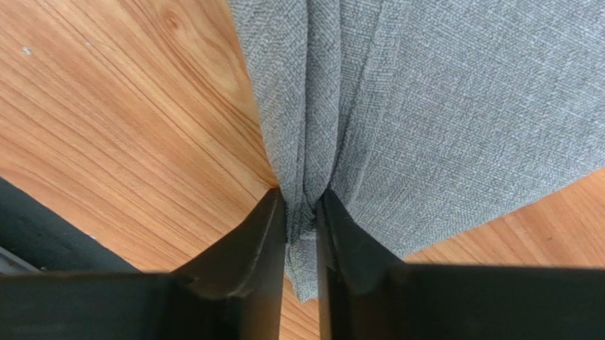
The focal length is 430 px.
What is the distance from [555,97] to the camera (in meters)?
0.145

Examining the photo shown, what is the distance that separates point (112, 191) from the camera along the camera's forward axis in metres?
0.141

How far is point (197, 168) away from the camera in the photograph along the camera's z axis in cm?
14.2

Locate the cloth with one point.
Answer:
(497,53)

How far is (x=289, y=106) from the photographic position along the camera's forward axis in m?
0.122

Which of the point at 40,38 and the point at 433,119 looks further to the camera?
the point at 433,119

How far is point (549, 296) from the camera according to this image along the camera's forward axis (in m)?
0.033

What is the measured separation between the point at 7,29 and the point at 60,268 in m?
0.087

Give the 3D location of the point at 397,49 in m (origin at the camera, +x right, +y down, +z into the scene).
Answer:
(0.029, -0.037, 0.129)

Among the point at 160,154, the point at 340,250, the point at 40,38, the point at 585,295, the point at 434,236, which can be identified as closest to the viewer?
the point at 585,295

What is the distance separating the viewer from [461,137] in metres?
0.146

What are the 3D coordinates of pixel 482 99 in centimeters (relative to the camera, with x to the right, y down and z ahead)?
(6.1, -2.4, 14.1)

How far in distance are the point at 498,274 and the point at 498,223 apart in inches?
6.14

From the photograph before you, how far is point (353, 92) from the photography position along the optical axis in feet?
0.433

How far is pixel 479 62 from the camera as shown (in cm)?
13.6

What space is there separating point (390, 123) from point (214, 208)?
0.220 ft

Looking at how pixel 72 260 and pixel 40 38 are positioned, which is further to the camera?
pixel 72 260

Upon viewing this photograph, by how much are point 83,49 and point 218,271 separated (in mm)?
83
